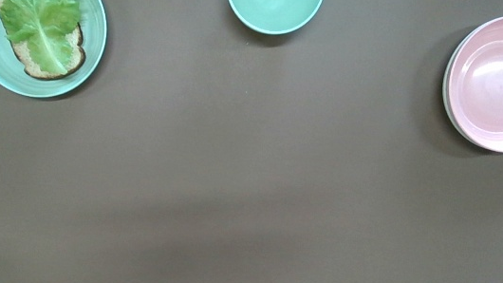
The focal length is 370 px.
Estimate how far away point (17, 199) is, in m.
0.578
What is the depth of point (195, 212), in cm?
57.7
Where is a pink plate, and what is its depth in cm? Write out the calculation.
Location: (476, 75)
Endpoints: (476, 29), (476, 142)
Size in the image = 142 - 29 = 113 px
Physical size ≈ 16.1 cm
Depth = focal length · physical size / size in the image = 370 · 16.1 / 113 = 52.7 cm
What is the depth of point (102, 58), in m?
0.553
